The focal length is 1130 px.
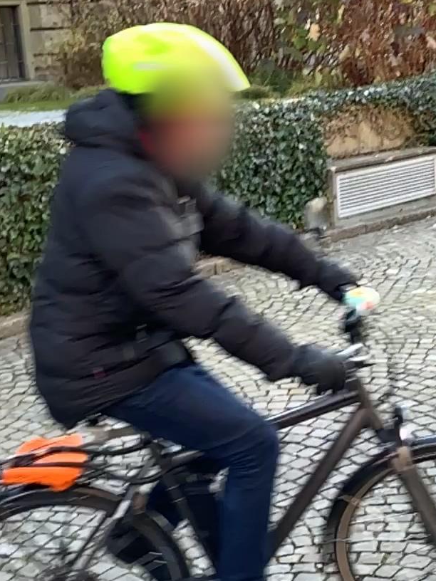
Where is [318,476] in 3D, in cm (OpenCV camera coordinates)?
(27, 49, 299)

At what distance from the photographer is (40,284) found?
2.64 metres

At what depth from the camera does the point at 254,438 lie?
9.02ft

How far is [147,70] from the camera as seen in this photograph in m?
2.48

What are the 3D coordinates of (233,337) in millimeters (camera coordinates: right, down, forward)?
(36, 107, 2568)

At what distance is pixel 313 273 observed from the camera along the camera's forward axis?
3024 millimetres

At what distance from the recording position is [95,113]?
255 centimetres

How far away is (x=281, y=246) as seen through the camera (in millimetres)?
3070

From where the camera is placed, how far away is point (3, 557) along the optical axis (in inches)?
158

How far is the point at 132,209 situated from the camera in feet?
8.25

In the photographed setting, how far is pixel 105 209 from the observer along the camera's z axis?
98.9 inches
